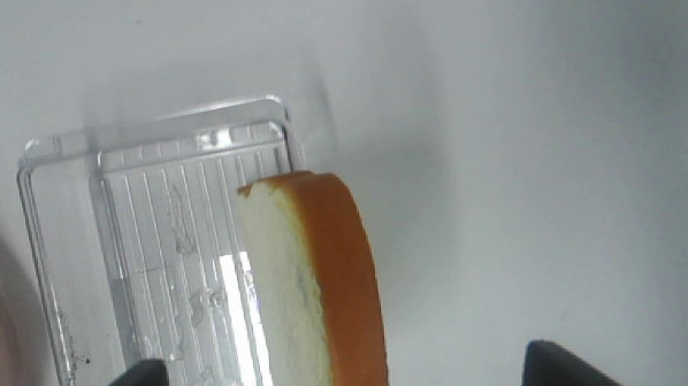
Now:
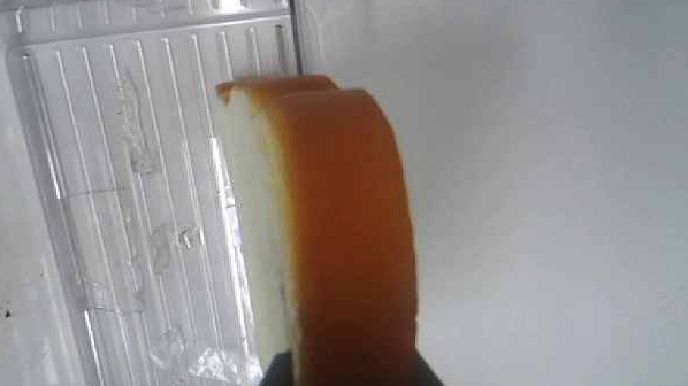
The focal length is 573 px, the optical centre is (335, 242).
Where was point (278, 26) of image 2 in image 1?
[276, 149]
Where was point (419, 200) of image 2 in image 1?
[378, 256]
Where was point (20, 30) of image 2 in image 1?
[99, 165]
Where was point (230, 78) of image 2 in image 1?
[244, 184]
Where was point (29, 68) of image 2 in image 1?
[105, 189]
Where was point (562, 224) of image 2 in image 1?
[477, 265]
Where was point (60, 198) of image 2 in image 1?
[123, 278]
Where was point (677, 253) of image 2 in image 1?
[557, 278]
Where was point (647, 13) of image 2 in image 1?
[507, 125]
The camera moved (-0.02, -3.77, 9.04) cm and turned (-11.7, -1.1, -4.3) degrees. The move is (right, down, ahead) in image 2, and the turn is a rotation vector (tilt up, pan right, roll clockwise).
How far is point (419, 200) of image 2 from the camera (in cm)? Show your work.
In image 1: (378, 256)
Lens distortion: small
With the camera's turn undone = (378, 256) rotated by (11.7, 1.1, 4.3) degrees = (393, 142)
Shift in y = 142 - 200 = -58 px
Pixels from centre = 142 - 242 = -100 px
Depth = (focal length * move down - pixels from centre * move ahead) / shift = (573 * (-3.77) - (-100) * 9.04) / (-58) = (-2160.21 - (-904)) / (-58) = -1256.21 / (-58) = 21.7 cm
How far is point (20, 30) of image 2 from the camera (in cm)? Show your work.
In image 1: (99, 165)
Lens distortion: small
With the camera's turn undone = (99, 165) rotated by (11.7, 1.1, 4.3) degrees = (111, 24)
Shift in x = 111 - 20 = 91 px
Pixels from centre = 111 - 335 = -224 px
Depth = (focal length * move right - pixels from centre * move ahead) / shift = (573 * (-0.02) - (-224) * 9.04) / 91 = (-11.46 - (-2024.96)) / 91 = 2013.5 / 91 = 22.1 cm
